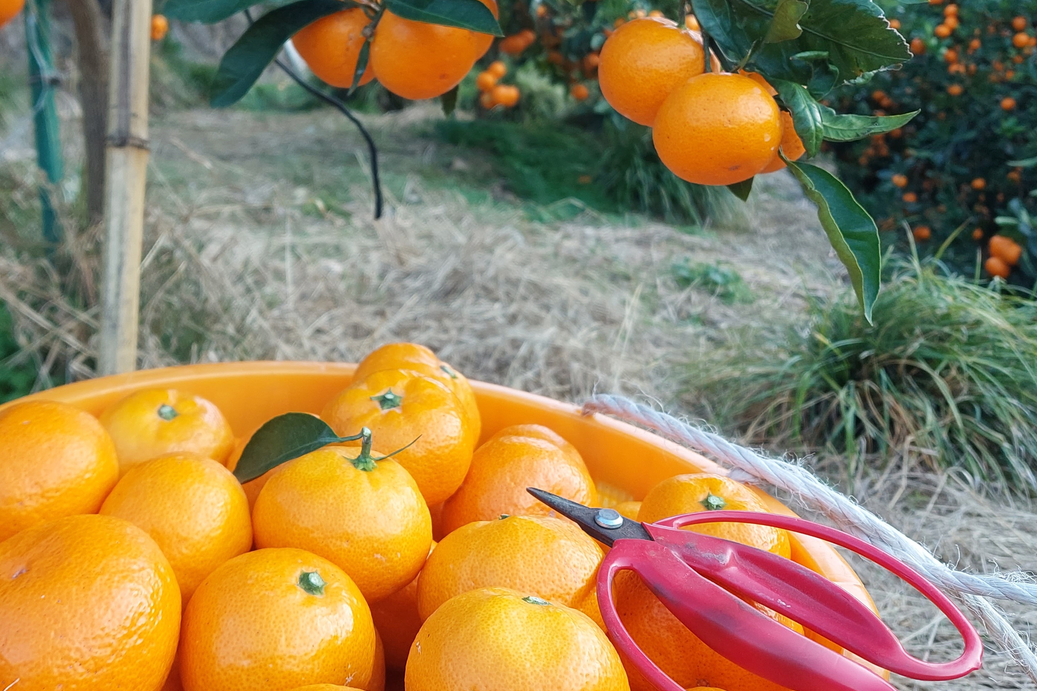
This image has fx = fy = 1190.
Tell me how far into the scene the red handled scissors at (765, 642) sits, measured from the camera. In inches, please.
Answer:
14.6
